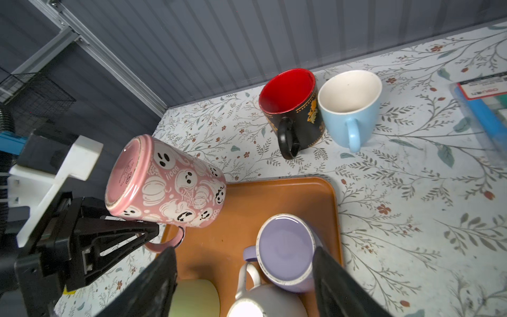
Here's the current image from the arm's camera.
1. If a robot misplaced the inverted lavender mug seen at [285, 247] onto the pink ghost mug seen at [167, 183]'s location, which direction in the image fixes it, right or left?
right
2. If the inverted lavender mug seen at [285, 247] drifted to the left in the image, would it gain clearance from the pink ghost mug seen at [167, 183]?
no
